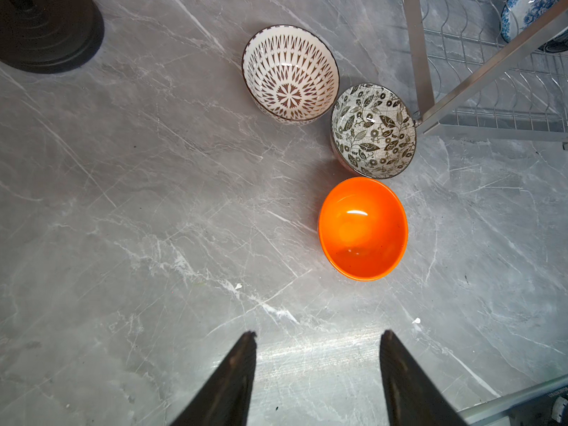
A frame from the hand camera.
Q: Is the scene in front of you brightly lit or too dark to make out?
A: Brightly lit
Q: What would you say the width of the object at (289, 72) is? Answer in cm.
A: I'd estimate 10.9 cm.
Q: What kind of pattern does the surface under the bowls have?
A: Marble-like white veins on grey
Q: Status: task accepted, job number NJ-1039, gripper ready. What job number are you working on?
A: The job number is NJ-1039.
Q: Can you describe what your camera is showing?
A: I'm looking down at a grey marbled surface with two patterned bowls and a plain orange one, beside a metal wire rack, with my two dark gripper fingers at the bottom.
